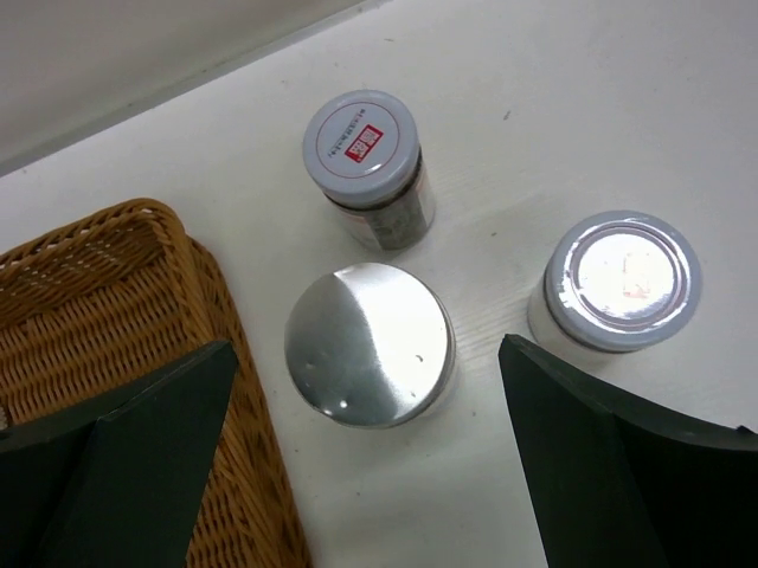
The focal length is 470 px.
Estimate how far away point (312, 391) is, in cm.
15.8
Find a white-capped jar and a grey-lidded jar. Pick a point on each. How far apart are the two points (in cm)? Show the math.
White-capped jar: at (361, 147), depth ≈ 23.9 cm
Grey-lidded jar: at (370, 342), depth ≈ 15.8 cm
Difference in the image plane ≈ 9.1 cm
Depth difference = 23.9 − 15.8 = 8.1 cm
Straight-line distance = √(difference in the image plane² + depth difference²) = √(9.1² + 8.1²) = 12.2 cm
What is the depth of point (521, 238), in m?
0.309
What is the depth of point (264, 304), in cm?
33.3
